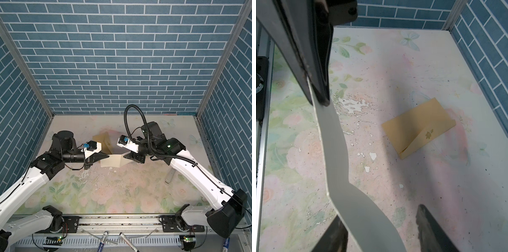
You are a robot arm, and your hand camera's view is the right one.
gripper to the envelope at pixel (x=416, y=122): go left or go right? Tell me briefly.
Right for the envelope at pixel (x=416, y=122).

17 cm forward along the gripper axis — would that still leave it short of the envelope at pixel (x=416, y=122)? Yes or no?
Yes.

